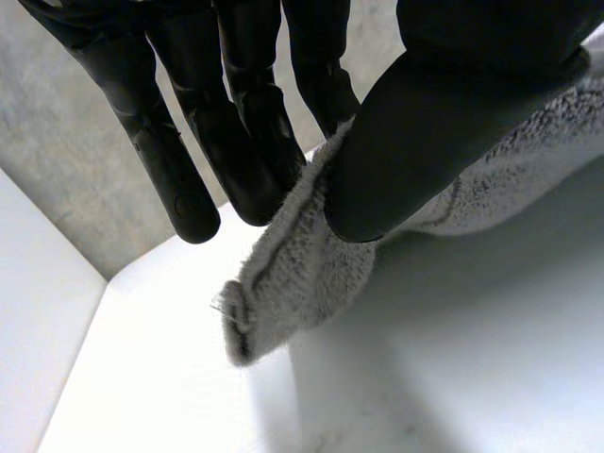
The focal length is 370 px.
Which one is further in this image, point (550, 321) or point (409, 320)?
point (409, 320)

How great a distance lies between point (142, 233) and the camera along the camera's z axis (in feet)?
2.31

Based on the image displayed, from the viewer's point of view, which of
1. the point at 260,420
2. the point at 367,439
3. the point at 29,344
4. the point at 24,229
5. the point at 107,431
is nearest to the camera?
the point at 367,439

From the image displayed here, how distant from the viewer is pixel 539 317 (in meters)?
0.24

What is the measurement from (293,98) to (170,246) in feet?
1.19

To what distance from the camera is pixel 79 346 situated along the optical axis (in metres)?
0.51

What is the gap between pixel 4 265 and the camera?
0.48 metres

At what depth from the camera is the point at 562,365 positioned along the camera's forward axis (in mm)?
215

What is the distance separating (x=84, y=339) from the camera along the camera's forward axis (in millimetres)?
528

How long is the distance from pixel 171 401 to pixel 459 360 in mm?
246

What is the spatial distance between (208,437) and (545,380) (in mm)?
233

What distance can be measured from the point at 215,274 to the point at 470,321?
0.33m

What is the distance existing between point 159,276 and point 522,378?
506 millimetres

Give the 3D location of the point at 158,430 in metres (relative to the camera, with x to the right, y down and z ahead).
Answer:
(-0.121, 0.168, 0.307)

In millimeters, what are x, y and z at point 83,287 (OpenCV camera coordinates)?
(-367, 97, 615)

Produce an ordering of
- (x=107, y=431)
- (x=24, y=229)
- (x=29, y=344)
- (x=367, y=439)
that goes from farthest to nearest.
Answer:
(x=24, y=229) → (x=29, y=344) → (x=107, y=431) → (x=367, y=439)

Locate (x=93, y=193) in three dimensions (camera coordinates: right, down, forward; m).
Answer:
(-0.375, -0.064, 0.660)

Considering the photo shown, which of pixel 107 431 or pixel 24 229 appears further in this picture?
pixel 24 229

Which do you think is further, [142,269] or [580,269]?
[142,269]

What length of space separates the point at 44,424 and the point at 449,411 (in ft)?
1.35

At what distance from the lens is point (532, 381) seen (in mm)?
215

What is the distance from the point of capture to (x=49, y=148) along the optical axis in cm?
61.8

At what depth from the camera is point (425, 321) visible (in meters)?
0.28
